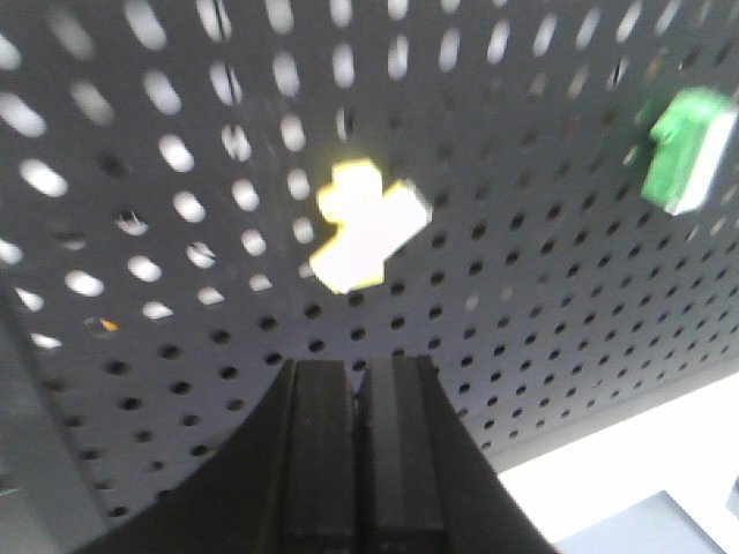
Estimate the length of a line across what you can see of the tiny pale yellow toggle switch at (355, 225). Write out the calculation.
Physical span ≈ 3.3 cm
Opposite edges: (316, 277), (382, 192)
Span in pixels = √((382 − 316)² + (277 − 192)²) = 108 px
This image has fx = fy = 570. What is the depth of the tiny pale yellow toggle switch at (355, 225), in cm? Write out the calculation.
Depth = focal length × physical span / span in pixels = 570 × 3.3 / 108 = 17.4 cm
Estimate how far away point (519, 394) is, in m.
0.265
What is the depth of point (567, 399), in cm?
28.2
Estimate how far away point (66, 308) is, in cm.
16.2
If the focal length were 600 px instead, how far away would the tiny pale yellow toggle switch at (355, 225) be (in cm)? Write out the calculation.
Depth = focal length × physical span / span in pixels = 600 × 3.3 / 108 = 18.3 cm
